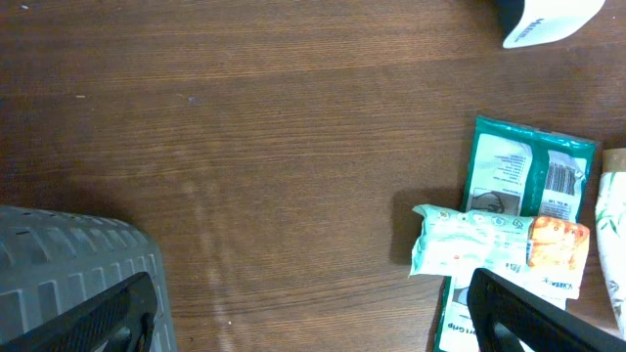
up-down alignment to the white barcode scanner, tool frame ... Up: 74 millimetres
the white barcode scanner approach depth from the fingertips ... 310 millimetres
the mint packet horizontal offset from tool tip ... Right: 242 millimetres
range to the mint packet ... 354 millimetres
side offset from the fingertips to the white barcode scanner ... Right: 243 millimetres
